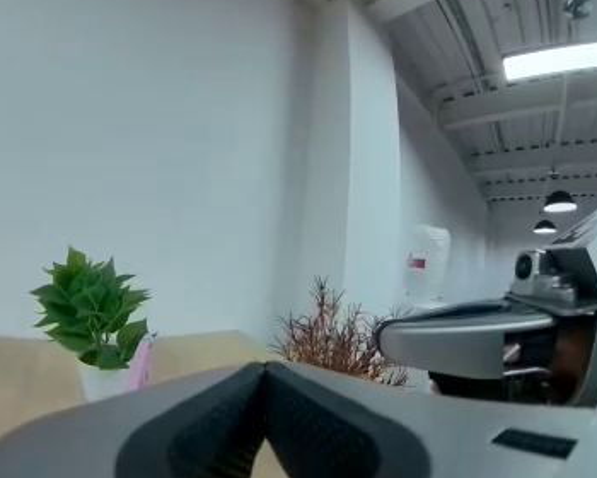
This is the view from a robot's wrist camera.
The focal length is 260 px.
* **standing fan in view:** no
* **green plant (x, y):** <94, 306>
* **Distance (point <261, 81>, point <239, 169>):** 20.0 inches
